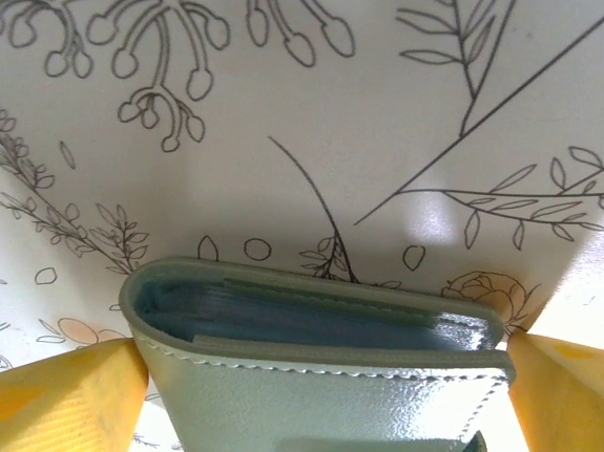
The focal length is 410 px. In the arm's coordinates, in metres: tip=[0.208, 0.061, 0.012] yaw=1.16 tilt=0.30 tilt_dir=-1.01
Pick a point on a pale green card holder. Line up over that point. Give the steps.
Pale green card holder: pixel (268, 360)
Going straight down, the gripper lands at: (326, 356)
Error right in the image ~ -0.008 m
Error up in the image ~ 0.021 m
Image right, in the arm's axes = (cos(yaw), sin(yaw)) = (cos(1.16), sin(1.16)) = (0.399, 0.917)
Image up, in the arm's axes = (-sin(yaw), cos(yaw)) = (-0.917, 0.399)
Move = error right * image right + error up * image up = -0.008 * (0.399, 0.917) + 0.021 * (-0.917, 0.399) = (-0.022, 0.001) m
Target = tip + move = (0.208, 0.061) + (-0.022, 0.001) = (0.186, 0.062) m
Length of the move = sqrt((-0.022)**2 + 0.001**2) = 0.022 m
Already lined up (within 0.02 m)? 0.022 >= 0.02, so no
